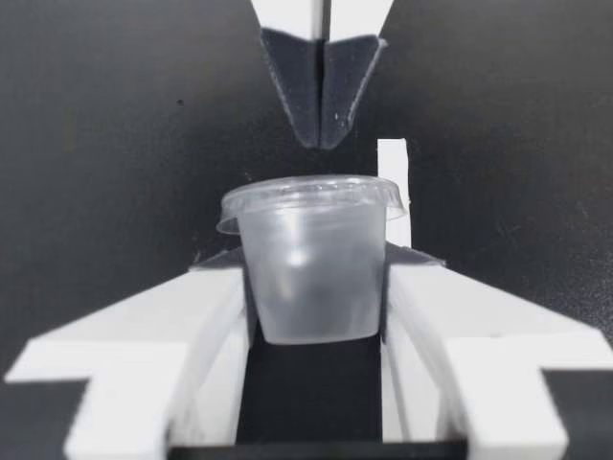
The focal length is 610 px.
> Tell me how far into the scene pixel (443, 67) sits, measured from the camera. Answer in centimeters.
approx. 16.3 centimeters
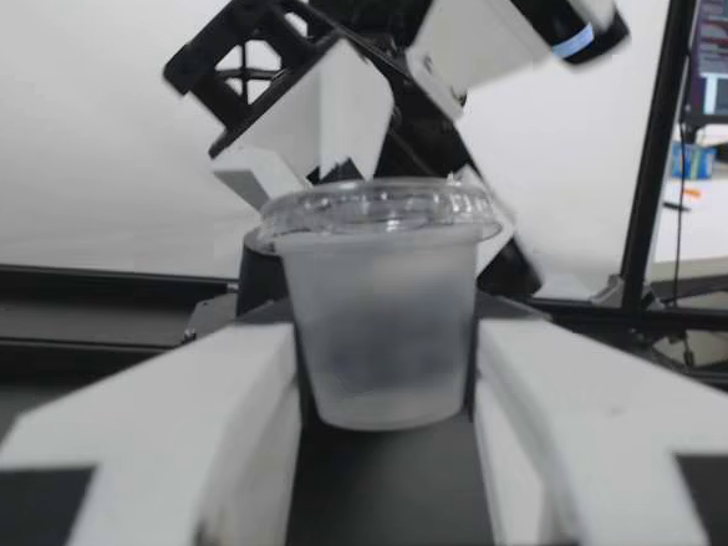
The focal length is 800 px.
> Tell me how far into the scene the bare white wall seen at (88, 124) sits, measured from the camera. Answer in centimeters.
approx. 80.5 centimeters
